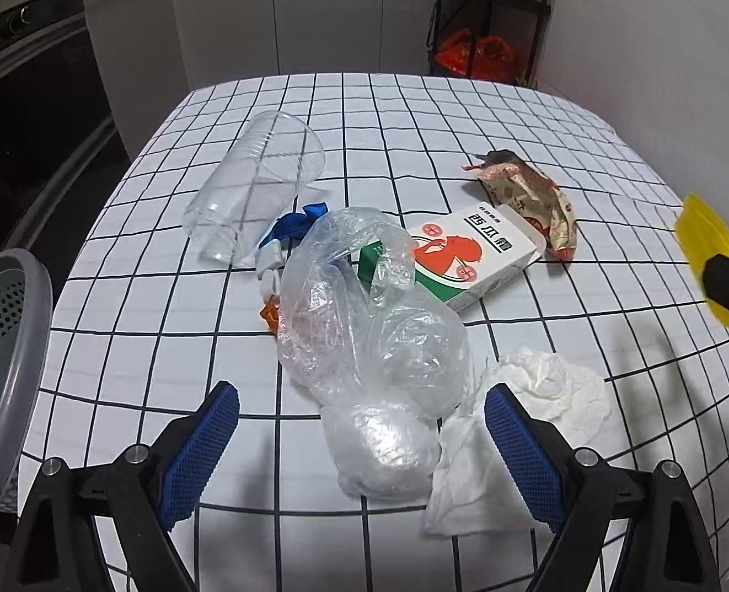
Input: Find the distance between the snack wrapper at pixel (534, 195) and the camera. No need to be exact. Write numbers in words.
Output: two hundred eighteen millimetres
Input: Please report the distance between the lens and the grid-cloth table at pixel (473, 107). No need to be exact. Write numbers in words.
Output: three hundred seventy-eight millimetres
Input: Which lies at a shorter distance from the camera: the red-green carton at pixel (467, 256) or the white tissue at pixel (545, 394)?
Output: the white tissue
